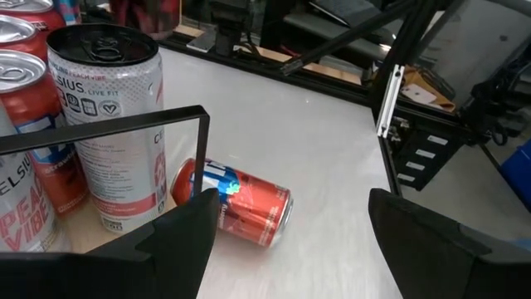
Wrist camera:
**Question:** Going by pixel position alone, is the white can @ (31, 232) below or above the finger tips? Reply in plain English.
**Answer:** In the camera image, the white can @ (31, 232) is below the finger tips.

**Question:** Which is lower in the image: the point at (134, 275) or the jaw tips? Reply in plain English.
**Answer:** In the image, the point at (134, 275) appears lower than the jaw tips.

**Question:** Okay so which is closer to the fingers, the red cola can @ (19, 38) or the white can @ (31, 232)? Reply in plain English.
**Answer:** That would be the white can.

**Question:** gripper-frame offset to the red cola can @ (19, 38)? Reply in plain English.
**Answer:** You'd move 19.1 cm to the left, 6.7 cm up and 11.3 cm forward.

